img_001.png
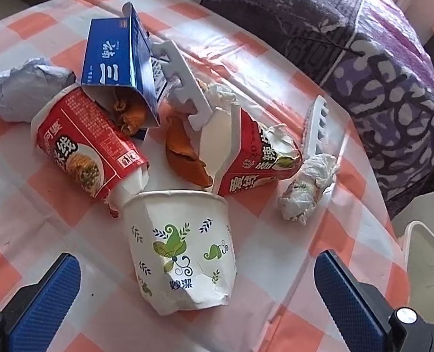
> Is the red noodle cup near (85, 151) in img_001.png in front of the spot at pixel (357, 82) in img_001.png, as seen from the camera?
Yes
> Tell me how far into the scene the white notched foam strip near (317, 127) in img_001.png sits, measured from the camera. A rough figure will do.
Roughly 33 centimeters from the viewpoint.
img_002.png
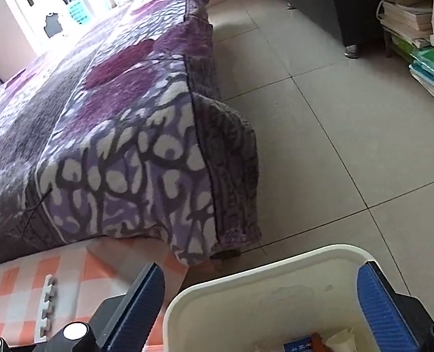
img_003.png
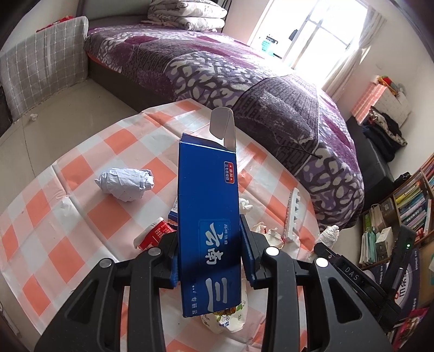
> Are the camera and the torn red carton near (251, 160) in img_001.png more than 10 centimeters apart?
Yes
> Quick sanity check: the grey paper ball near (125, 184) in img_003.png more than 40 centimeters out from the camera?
No
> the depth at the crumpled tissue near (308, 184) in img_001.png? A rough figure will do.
Somewhere near 26 centimeters.
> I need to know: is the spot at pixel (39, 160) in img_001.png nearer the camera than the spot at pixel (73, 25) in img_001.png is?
Yes
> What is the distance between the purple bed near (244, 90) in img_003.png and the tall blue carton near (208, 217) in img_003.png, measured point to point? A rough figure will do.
Around 46 centimeters.
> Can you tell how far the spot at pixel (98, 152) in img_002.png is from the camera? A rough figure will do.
The spot at pixel (98, 152) in img_002.png sits about 43 centimeters away.
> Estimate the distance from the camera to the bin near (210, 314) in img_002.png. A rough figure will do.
That's 33 centimeters.
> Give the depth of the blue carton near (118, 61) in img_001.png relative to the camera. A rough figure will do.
21 centimeters from the camera.
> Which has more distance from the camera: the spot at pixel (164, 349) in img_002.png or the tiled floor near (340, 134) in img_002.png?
The tiled floor near (340, 134) in img_002.png is further.
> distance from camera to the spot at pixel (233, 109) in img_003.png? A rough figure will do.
The camera is 45 centimeters from the spot at pixel (233, 109) in img_003.png.
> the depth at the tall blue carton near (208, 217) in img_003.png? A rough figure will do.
About 9 centimeters from the camera.
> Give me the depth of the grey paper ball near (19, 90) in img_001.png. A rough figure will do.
The grey paper ball near (19, 90) in img_001.png sits about 19 centimeters away.
